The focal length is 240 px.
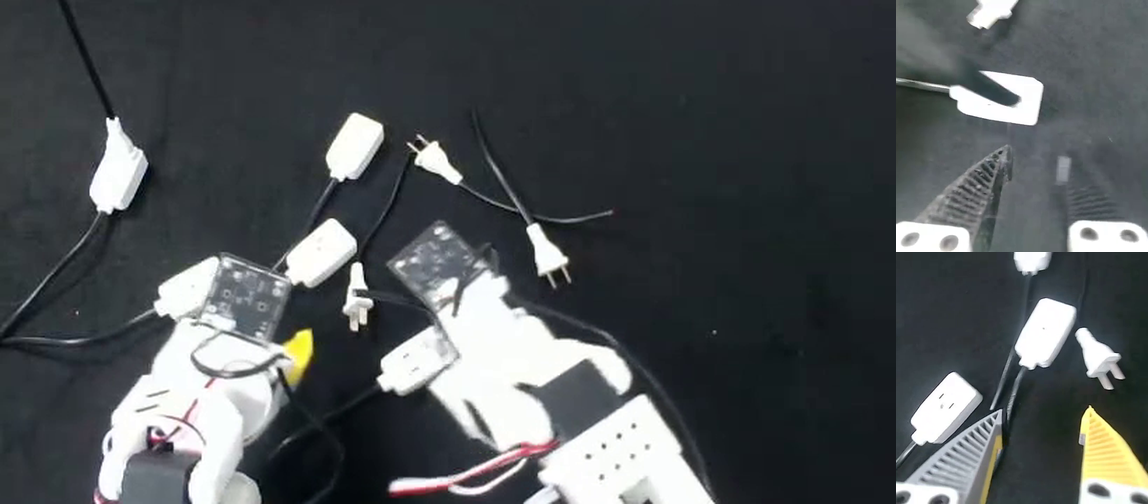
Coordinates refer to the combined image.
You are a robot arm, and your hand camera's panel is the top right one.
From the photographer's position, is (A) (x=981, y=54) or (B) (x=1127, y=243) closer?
(B) (x=1127, y=243)

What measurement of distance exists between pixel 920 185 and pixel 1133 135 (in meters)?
0.16

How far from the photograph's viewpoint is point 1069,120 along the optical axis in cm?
17.3

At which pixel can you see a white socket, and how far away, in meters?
(1029,100), 0.160 meters

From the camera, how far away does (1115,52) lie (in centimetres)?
16.8

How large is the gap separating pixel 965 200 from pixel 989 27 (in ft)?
0.40

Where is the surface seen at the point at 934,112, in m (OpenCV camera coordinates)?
(-0.062, -0.009, 0.171)

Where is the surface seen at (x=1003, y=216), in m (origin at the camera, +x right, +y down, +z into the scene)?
(-0.014, 0.067, 0.179)

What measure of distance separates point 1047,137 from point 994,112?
42 millimetres

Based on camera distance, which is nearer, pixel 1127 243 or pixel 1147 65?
pixel 1127 243

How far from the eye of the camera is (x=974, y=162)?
0.17 m

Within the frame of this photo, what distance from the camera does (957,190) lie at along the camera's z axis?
9.5cm

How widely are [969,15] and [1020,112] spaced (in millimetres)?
76

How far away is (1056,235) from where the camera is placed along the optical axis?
181 mm

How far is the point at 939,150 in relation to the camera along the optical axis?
17.4 cm

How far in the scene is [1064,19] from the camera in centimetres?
16.5

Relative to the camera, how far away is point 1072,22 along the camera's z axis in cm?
16.6
